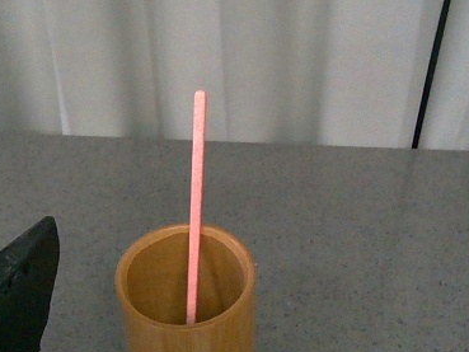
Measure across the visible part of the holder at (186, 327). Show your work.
Actual size ~ 7.2 cm
Edges: (125, 320), (253, 320)
Apparent size = 253 - 125 = 128 px
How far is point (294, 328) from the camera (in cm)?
40.9
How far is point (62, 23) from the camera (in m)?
0.59
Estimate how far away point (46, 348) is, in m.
0.40
